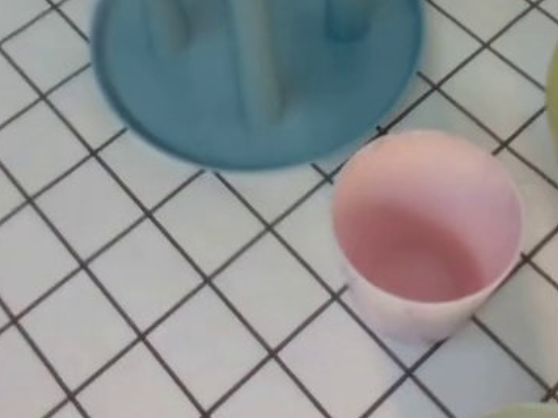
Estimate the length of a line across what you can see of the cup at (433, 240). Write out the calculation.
Actual size ≈ 8.1 cm
Endpoints: (405, 134), (456, 327)
Size in pixels = √((456 - 405)² + (327 - 134)²) = 200 px
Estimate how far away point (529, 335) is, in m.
0.435
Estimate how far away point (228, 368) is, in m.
0.434
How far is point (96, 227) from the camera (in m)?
0.475
